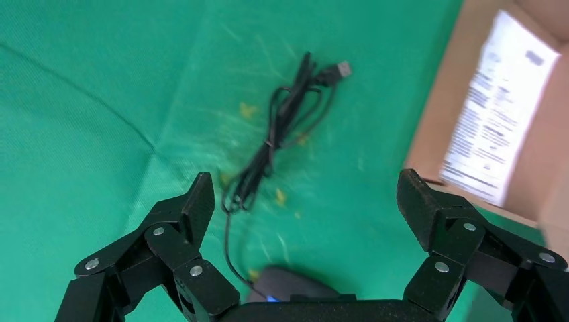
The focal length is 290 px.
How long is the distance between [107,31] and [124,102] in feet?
0.16

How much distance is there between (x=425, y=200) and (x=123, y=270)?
11.4 centimetres

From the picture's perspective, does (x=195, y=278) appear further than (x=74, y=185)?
No

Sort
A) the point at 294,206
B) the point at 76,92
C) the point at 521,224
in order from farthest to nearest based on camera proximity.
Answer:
the point at 521,224
the point at 294,206
the point at 76,92

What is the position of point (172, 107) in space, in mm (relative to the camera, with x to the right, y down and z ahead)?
(-89, -44, 228)

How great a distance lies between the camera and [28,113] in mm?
196

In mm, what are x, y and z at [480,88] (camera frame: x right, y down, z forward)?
(223, -87, 334)

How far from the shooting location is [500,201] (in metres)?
0.38

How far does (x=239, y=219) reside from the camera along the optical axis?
0.26 meters

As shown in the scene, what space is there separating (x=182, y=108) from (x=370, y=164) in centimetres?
19.0

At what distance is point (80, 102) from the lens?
206 mm

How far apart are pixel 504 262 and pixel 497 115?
0.34 meters

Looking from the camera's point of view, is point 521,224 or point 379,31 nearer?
point 379,31

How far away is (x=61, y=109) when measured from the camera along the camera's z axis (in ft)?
0.66

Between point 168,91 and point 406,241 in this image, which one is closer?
point 168,91

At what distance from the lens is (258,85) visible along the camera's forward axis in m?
0.25

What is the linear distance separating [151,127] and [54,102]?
0.208 ft

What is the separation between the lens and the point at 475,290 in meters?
0.41

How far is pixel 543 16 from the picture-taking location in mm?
344

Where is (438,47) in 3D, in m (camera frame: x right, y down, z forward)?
(0.165, -0.127, 0.316)

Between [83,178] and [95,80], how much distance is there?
71 millimetres

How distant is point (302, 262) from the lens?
0.29 metres

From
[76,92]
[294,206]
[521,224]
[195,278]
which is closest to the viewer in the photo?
[195,278]
